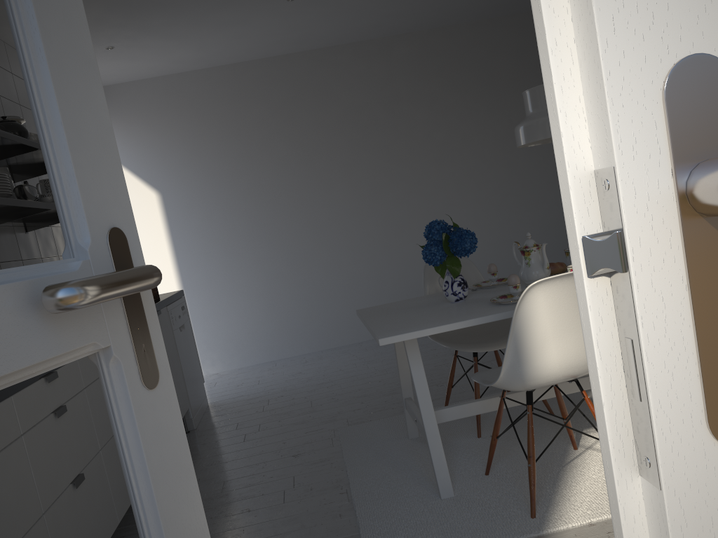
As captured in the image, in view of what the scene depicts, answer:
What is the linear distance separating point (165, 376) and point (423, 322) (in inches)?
60.4

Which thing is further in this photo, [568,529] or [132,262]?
[568,529]

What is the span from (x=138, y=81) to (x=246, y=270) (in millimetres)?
1808

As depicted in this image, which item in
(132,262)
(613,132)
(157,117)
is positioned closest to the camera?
(613,132)

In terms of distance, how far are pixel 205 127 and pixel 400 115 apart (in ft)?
5.53

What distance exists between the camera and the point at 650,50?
0.33 metres

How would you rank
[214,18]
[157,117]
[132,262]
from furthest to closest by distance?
[157,117], [214,18], [132,262]

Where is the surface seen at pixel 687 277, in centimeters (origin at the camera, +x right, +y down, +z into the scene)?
(18, -1, 34)

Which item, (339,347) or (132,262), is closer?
(132,262)

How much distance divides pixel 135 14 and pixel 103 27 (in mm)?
270

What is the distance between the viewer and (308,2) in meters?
4.19

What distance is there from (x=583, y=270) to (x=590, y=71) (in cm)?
11

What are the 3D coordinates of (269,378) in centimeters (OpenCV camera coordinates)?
(-70, 67, 487)

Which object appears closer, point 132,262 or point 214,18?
point 132,262

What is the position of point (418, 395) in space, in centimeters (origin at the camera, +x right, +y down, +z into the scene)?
(23, 39, 239)

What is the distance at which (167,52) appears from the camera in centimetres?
465

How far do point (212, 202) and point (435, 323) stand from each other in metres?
3.57

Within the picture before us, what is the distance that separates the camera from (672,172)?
0.33 m

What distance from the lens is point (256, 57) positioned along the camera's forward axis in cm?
521

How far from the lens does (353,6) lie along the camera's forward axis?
4444 millimetres

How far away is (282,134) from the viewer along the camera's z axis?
535 centimetres

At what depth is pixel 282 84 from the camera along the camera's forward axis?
5310 mm

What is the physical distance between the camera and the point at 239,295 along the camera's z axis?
5.45m
